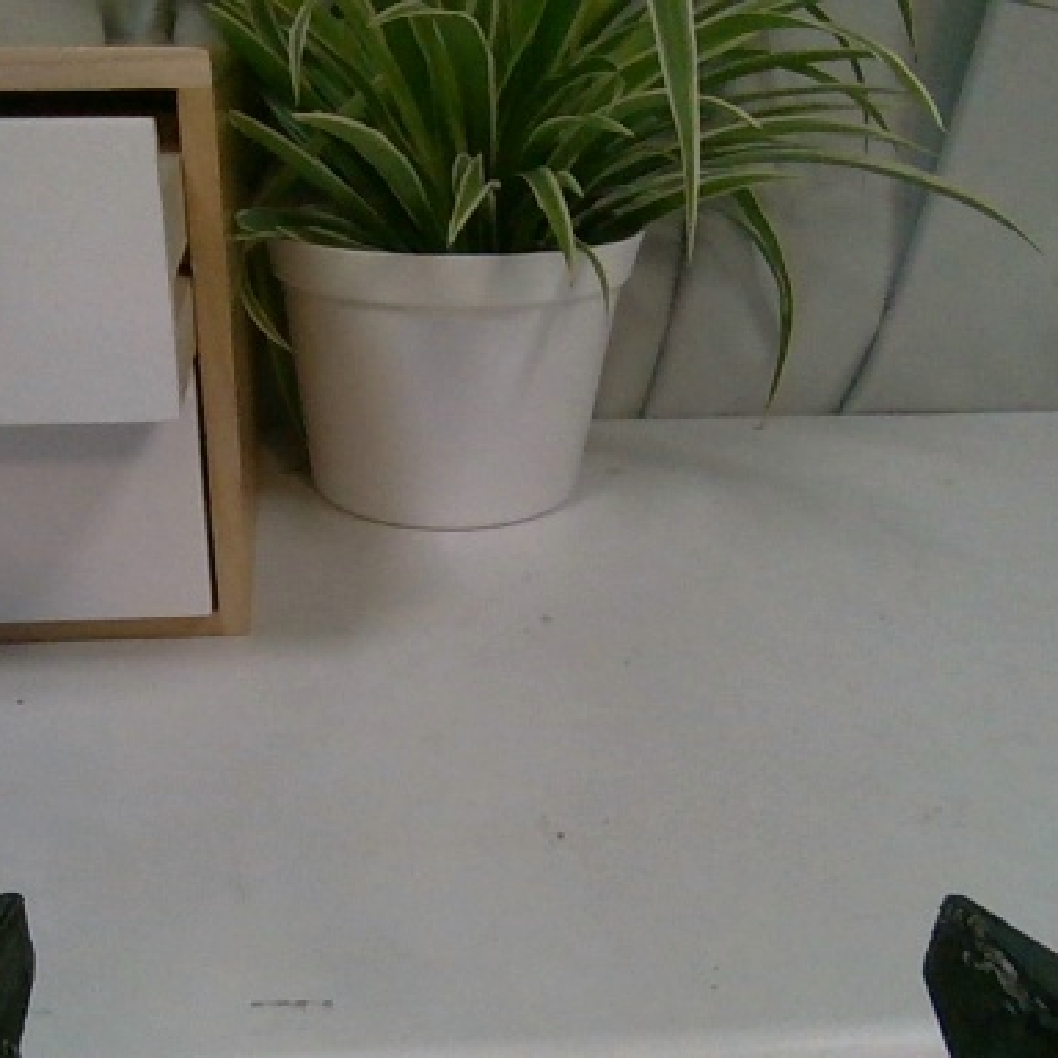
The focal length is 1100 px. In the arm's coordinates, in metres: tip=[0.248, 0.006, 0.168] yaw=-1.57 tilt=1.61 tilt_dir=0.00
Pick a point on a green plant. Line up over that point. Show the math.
Green plant: at (491, 125)
Where the gripper would land: below the image
Error right in the image ≈ 0.045 m
Error up in the image ≈ 0.428 m
Image right, in the arm's axes = (cos(yaw), sin(yaw)) = (cos(-1.57), sin(-1.57)) = (0.001, -1.000)
Image up, in the arm's axes = (-sin(yaw), cos(yaw)) = (1.000, 0.001)
Move = error right × image right + error up × image up = 0.045 × (0.001, -1.000) + 0.428 × (1.000, 0.001) = (0.428, -0.045) m
Goal = tip + move = (0.248, 0.006) + (0.428, -0.045) = (0.676, -0.039) m
Length of the move = √(0.428² + (-0.045)²) = 0.430 m
Lined up already (within 0.02 m)? 0.430 ≥ 0.02, so no
